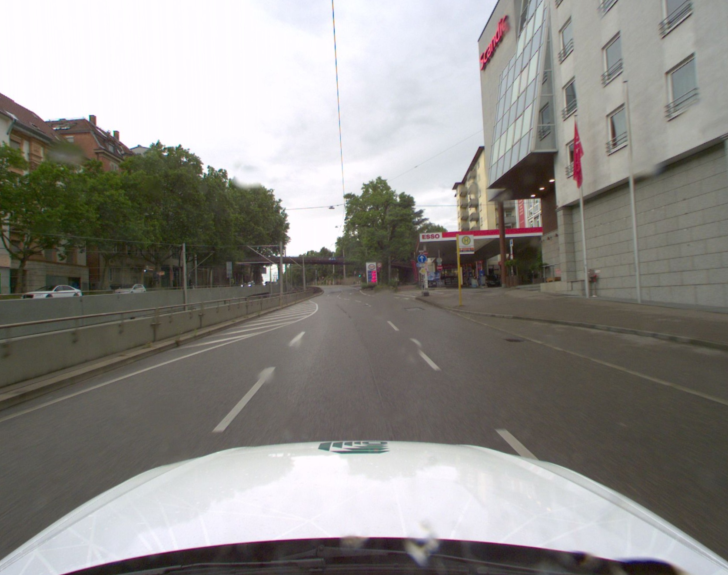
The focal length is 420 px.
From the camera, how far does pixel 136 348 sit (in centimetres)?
930

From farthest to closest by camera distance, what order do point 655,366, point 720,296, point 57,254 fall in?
point 57,254 → point 720,296 → point 655,366

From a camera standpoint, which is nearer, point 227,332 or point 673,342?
point 673,342

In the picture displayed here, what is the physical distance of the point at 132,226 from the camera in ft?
136

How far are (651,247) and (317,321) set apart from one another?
506 inches

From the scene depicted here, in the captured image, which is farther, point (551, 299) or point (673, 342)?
point (551, 299)

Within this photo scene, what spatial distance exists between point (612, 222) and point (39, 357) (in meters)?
20.0

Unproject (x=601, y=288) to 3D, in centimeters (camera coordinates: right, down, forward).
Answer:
(1059, 6, 1935)

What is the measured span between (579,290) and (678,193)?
6.49 m

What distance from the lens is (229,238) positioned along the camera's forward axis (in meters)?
67.7

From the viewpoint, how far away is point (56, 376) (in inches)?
259

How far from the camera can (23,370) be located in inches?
247

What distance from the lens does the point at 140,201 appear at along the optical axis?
45386 millimetres

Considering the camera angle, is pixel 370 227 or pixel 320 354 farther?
pixel 370 227

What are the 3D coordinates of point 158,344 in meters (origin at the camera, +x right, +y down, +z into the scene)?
(-5.00, 1.35, 10.05)

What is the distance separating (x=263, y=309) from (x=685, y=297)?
19.4 metres

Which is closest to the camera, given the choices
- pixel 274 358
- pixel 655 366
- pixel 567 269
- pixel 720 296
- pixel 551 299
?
pixel 655 366

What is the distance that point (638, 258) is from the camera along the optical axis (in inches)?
662

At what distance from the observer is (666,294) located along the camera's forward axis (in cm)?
1555

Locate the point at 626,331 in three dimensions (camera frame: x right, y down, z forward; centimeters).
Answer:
(654, 107, 1084)

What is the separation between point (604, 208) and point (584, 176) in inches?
68.5

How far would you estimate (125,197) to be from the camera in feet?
133

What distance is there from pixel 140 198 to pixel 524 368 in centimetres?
4911
